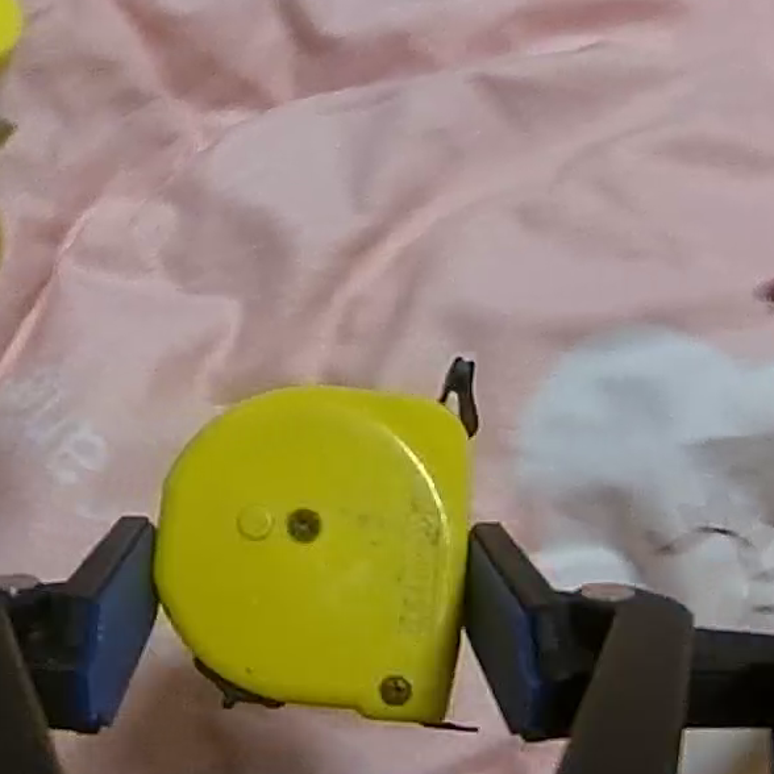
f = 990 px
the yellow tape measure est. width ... 4.2 centimetres.
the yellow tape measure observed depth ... 12.8 centimetres.
